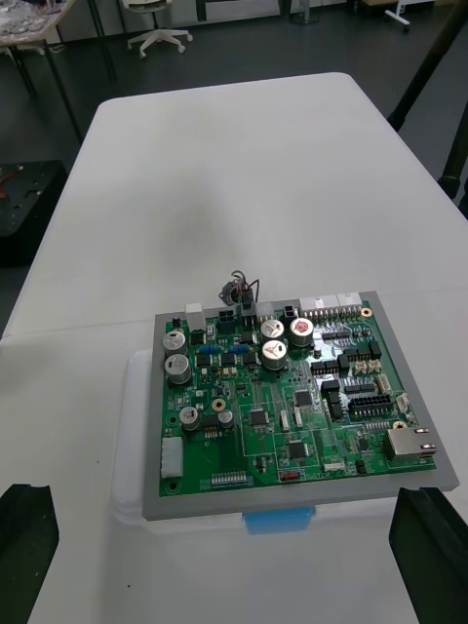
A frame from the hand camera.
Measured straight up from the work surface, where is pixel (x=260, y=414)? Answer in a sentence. Pixel (x=260, y=414) is 14.1 centimeters above the work surface.
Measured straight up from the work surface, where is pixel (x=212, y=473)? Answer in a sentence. Pixel (x=212, y=473) is 13.9 centimeters above the work surface.
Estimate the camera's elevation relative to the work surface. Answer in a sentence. The lens's height over the work surface is 38.6 centimeters.
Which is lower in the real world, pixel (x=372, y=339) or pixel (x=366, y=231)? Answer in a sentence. The one that's lower is pixel (x=366, y=231).
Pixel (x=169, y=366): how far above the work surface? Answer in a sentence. Measured up from the work surface, pixel (x=169, y=366) is at 15.6 centimeters.
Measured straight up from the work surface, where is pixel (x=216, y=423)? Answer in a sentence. Measured up from the work surface, pixel (x=216, y=423) is at 14.4 centimeters.
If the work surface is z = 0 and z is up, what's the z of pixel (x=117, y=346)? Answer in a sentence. Measured up from the work surface, pixel (x=117, y=346) is at 0.0 centimeters.
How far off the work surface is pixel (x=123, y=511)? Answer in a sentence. Relative to the work surface, the height of pixel (x=123, y=511) is 9.3 centimeters.
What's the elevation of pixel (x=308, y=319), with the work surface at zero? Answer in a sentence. Relative to the work surface, the height of pixel (x=308, y=319) is 14.7 centimeters.
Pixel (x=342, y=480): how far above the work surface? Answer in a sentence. Relative to the work surface, the height of pixel (x=342, y=480) is 13.9 centimeters.
